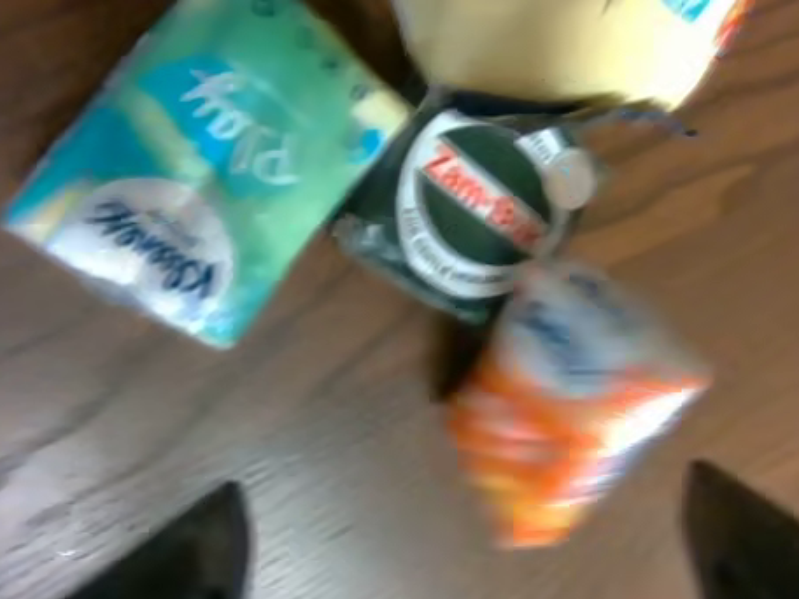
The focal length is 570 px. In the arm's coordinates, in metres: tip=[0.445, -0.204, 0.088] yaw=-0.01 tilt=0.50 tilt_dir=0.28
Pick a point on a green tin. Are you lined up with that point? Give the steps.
Green tin: at (484, 209)
Spot straight below the gripper: (313, 349)
Error right in the picture ~ 0.044 m
Error up in the picture ~ 0.043 m
Picture right, in the arm's axes = (cos(yaw), sin(yaw)) = (cos(-0.01), sin(-0.01)) = (1.000, -0.010)
Picture up, in the arm's axes = (-sin(yaw), cos(yaw)) = (0.010, 1.000)
Move = error right * picture right + error up * picture up = 0.044 * (1.000, -0.010) + 0.043 * (0.010, 1.000) = (0.044, 0.043) m
Goal = tip + move = (0.445, -0.204) + (0.044, 0.043) = (0.489, -0.161) m
Length of the move = sqrt(0.044**2 + 0.043**2) = 0.062 m
Lined up (within 0.02 m)? 0.062 >= 0.02, so no
